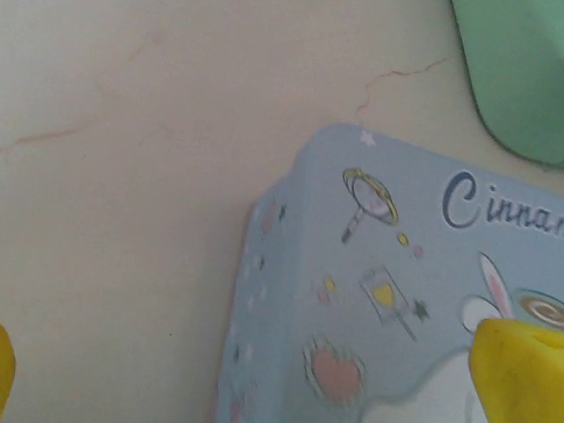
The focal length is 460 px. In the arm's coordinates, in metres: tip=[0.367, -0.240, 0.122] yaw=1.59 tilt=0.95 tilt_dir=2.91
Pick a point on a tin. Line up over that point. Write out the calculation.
Tin: at (406, 304)
Where the gripper would land: (161, 364)
Gap right in the image ≈ 0.061 m
Gap up in the image ≈ 0.014 m
Image right, in the arm's axes = (cos(yaw), sin(yaw)) = (cos(1.59), sin(1.59)) = (-0.019, 1.000)
Image up, in the arm's axes = (-sin(yaw), cos(yaw)) = (-1.000, -0.019)
Move = gap right × image right + gap up × image up = 0.061 × (-0.019, 1.000) + 0.014 × (-1.000, -0.019) = (-0.015, 0.061) m
Goal = tip + move = (0.367, -0.240) + (-0.015, 0.061) = (0.352, -0.179) m
Distance to move = √((-0.015)² + 0.061²) = 0.063 m
Lined up to begin with (within 0.02 m)? 0.063 ≥ 0.02, so no
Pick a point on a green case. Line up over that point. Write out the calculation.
Green case: at (522, 37)
Where the gripper would land: (161, 364)
Gap right in the image ≈ 0.181 m
Gap up in the image ≈ 0.165 m
Image right, in the arm's axes = (cos(yaw), sin(yaw)) = (cos(1.59), sin(1.59)) = (-0.019, 1.000)
Image up, in the arm's axes = (-sin(yaw), cos(yaw)) = (-1.000, -0.019)
Move = gap right × image right + gap up × image up = 0.181 × (-0.019, 1.000) + 0.165 × (-1.000, -0.019) = (-0.168, 0.178) m
Goal = tip + move = (0.367, -0.240) + (-0.168, 0.178) = (0.199, -0.062) m
Distance to move = √((-0.168)² + 0.178²) = 0.245 m
Lined up to begin with (within 0.02 m)? 0.245 ≥ 0.02, so no
